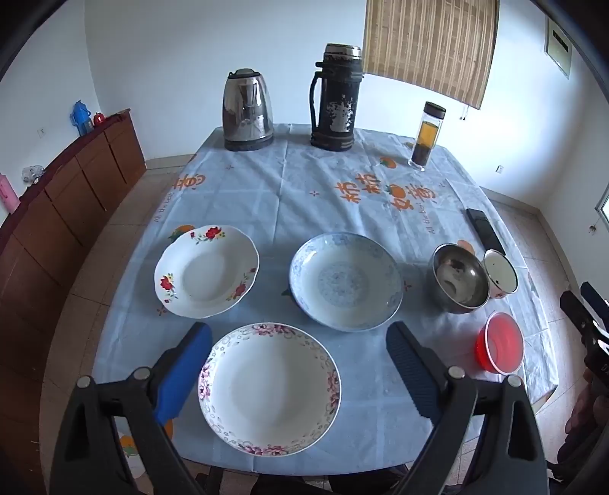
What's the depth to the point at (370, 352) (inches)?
11.8
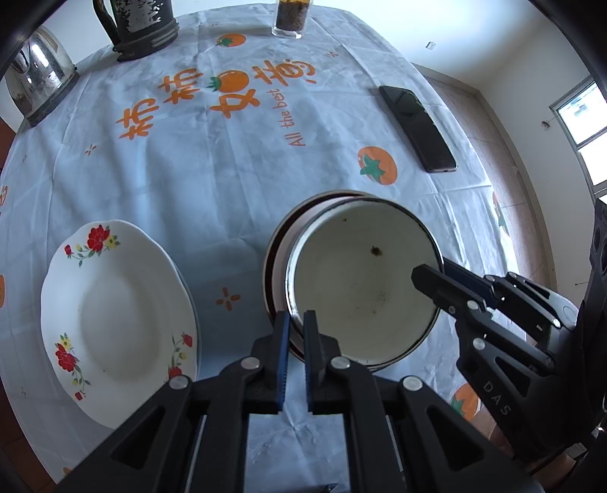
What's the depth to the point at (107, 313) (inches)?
6.0
